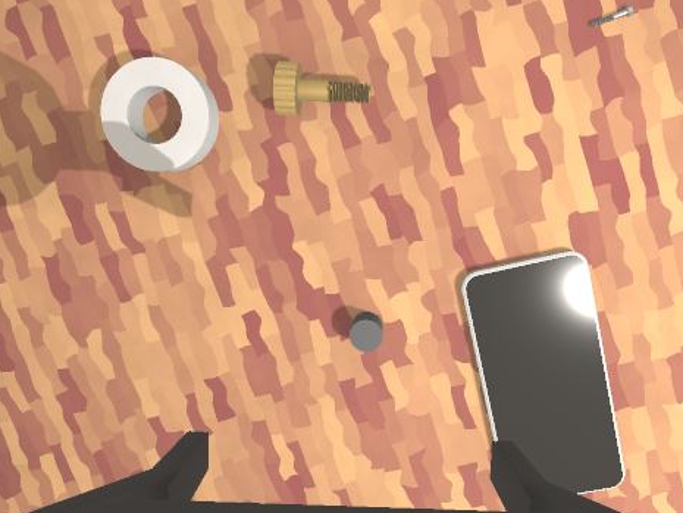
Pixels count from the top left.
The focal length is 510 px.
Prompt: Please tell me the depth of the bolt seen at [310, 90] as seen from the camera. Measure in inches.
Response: 11.1 inches.

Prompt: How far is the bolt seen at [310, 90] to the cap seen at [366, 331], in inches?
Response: 5.5 inches.

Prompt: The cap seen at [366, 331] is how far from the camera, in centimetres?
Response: 30.2 centimetres.

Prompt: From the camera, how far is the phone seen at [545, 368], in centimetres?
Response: 30.8 centimetres.

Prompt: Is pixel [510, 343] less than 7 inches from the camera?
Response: No.

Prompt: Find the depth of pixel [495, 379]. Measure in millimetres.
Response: 311 millimetres.

